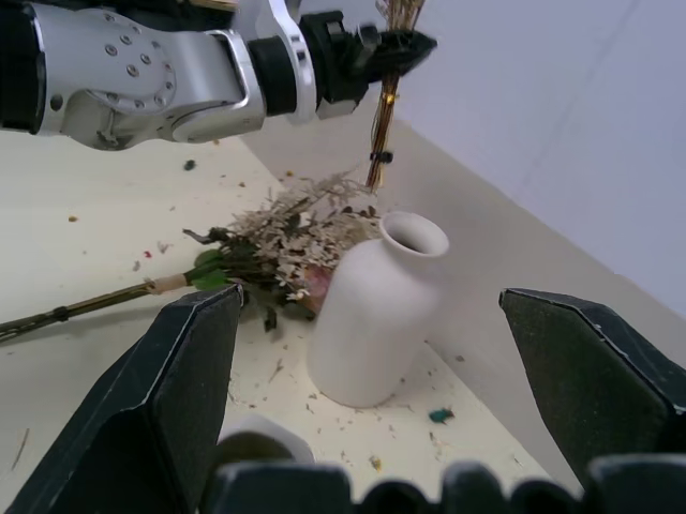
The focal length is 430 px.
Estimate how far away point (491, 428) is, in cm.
34.0
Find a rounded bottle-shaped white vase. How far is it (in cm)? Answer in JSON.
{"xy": [384, 297], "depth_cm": 26.0}
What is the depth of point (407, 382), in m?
0.35
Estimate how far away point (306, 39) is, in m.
0.27
